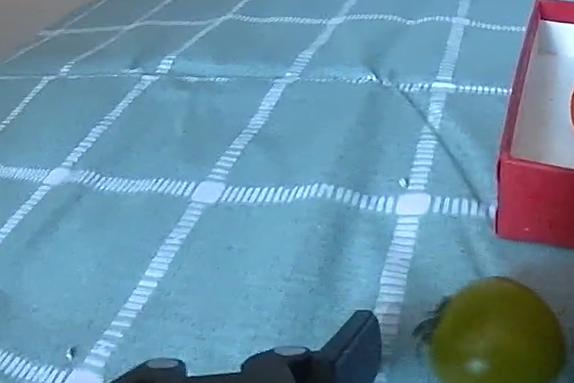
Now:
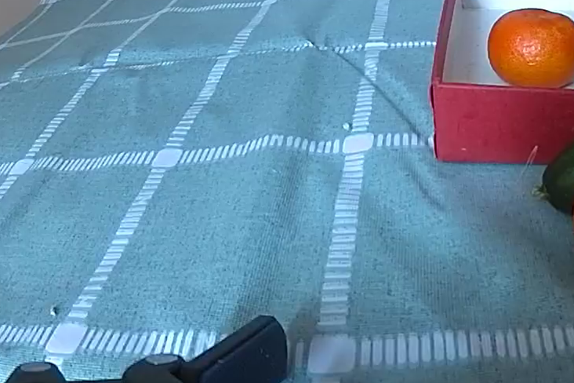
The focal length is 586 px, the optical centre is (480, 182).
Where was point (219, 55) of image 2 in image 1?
[276, 77]
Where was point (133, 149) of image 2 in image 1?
[174, 176]
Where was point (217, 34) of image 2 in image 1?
[277, 52]
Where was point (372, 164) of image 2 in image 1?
[426, 232]
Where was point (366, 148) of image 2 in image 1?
[421, 212]
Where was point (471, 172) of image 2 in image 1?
[532, 254]
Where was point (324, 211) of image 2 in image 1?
[368, 282]
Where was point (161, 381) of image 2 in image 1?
on the gripper
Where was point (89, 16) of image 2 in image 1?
[149, 12]
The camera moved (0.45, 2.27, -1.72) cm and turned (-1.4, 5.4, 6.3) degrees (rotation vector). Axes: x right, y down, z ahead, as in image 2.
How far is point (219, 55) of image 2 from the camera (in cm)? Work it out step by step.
Match in image 1: (276, 77)
Lens distortion: too large to triangulate
Depth by eye ~ 31.2 cm
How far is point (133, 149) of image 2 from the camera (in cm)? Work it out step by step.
Match in image 1: (174, 176)
Lens distortion: too large to triangulate
Depth by eye ~ 23.4 cm
